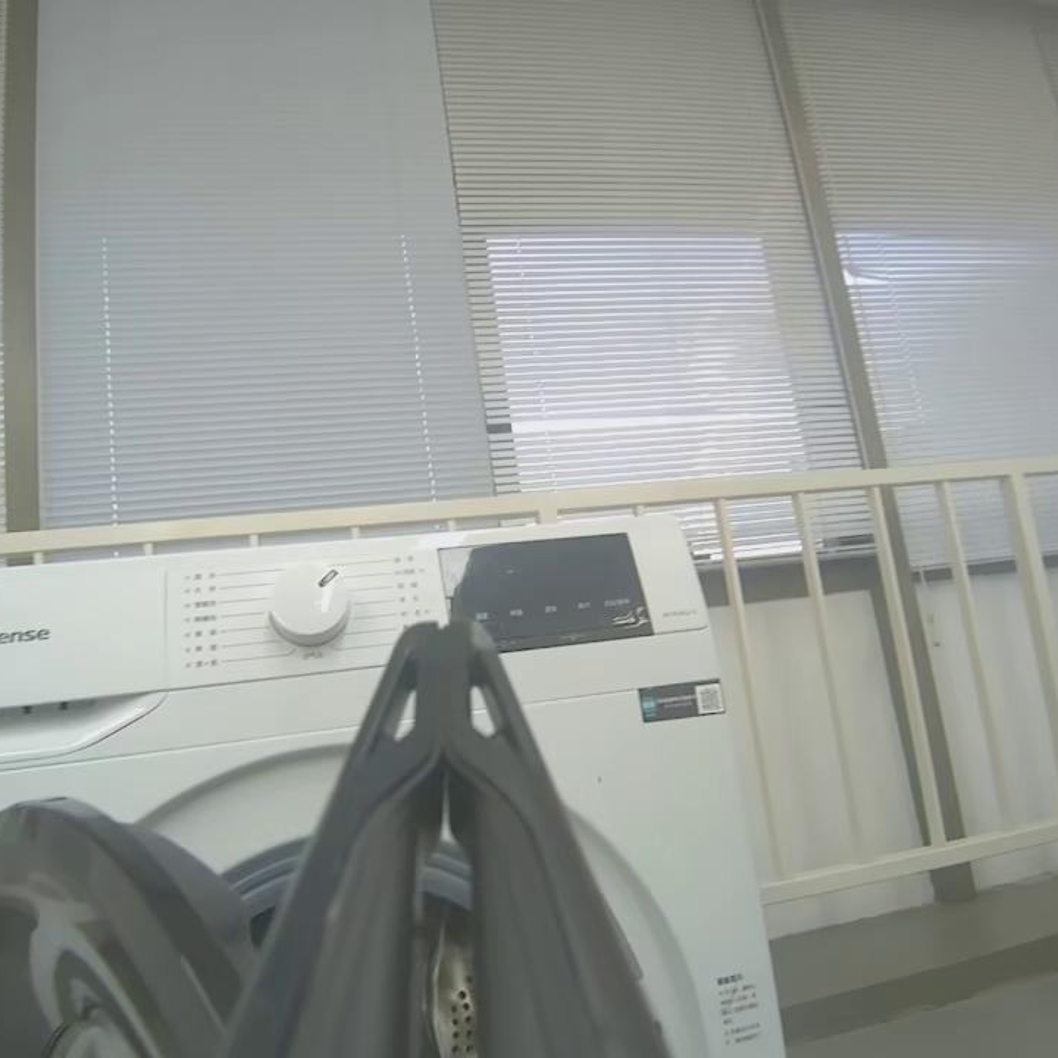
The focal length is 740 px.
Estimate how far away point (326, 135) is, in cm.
138.5
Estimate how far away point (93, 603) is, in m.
0.463
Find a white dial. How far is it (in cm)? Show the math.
Location: (309, 607)
Endpoints: (303, 645), (317, 564)
Apparent size = sqrt((317 - 303)^2 + (645 - 564)^2) = 82 px
Real size ≈ 5.3 cm
Distance from the camera = focal length * real size / apparent size = 740 * 5.3 / 82 = 47.8 cm
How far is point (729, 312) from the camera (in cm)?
147.2
